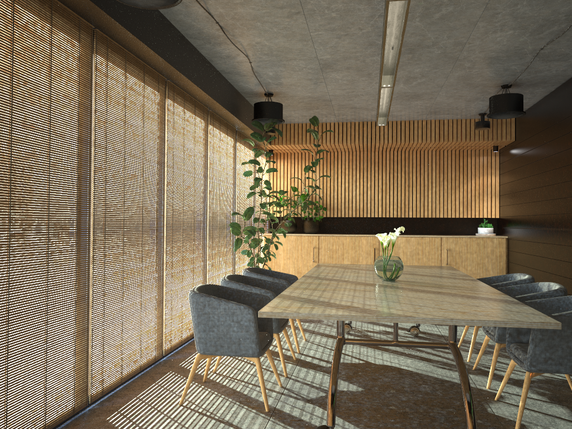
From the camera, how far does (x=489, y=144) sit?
9.72 m

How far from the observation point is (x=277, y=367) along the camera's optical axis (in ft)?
16.8

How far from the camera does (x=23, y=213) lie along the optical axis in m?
3.19

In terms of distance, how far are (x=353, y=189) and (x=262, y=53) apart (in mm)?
5441

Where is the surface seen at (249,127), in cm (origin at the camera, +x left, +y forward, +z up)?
(60, 825, 145)

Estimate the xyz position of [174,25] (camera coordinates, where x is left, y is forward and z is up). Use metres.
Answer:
(1.13, 5.03, 1.92)

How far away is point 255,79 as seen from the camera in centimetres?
687

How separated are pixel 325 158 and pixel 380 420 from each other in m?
7.69

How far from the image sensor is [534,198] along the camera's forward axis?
812cm

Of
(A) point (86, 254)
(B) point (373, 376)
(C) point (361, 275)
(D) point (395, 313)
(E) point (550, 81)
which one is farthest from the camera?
(E) point (550, 81)

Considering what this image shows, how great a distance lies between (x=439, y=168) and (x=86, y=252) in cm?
834

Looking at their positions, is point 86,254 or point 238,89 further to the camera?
point 238,89

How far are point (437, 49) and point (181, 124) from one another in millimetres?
3093

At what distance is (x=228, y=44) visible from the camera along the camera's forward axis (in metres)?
5.54

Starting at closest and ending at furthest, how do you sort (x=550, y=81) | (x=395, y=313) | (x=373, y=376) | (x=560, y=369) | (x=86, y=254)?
1. (x=395, y=313)
2. (x=560, y=369)
3. (x=86, y=254)
4. (x=373, y=376)
5. (x=550, y=81)

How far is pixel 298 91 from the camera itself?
7497 mm

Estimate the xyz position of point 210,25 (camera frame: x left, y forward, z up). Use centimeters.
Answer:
(77, 501, 191)

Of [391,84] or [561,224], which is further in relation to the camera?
[561,224]

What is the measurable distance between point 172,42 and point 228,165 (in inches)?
119

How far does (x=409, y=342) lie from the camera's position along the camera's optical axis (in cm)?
374

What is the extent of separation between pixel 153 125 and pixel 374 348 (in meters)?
3.60

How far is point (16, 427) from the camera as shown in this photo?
3141 mm
